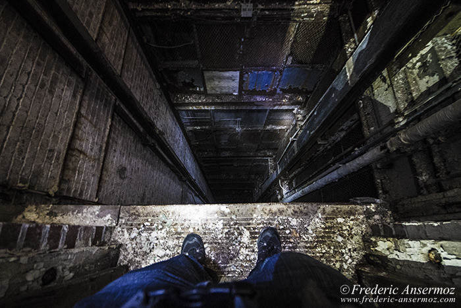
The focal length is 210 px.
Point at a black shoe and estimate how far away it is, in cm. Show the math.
Location: (268, 243)
Endpoints: (263, 260), (273, 227)
Size in pixels = √((273 − 263)² + (260 − 227)²) = 34 px
True size ≈ 19.9 cm
Distance = focal length × true size / size in pixels = 210 × 19.9 / 34 = 122.9 cm
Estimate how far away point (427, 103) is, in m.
1.353
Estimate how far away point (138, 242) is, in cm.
133.3
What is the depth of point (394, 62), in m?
1.622
